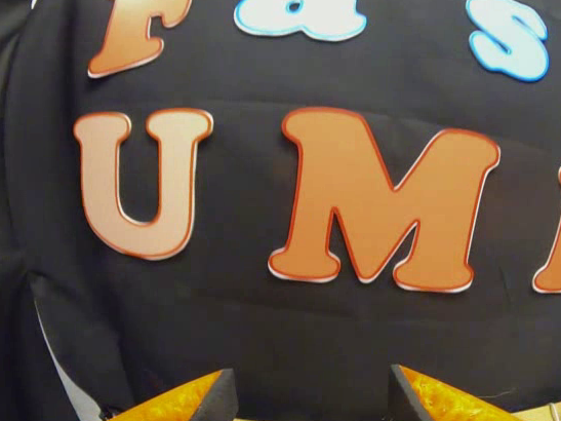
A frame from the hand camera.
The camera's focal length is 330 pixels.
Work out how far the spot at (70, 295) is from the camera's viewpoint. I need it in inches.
The spot at (70, 295) sits about 27.5 in away.

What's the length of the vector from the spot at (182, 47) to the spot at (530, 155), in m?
Best guess: 0.669 m.

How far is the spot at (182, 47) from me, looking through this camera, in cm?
It's 51.7 cm away.

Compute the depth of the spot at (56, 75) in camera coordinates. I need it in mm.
Maybe 582 mm.

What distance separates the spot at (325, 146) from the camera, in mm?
Estimated at 503 mm.

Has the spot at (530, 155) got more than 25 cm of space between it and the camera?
Yes

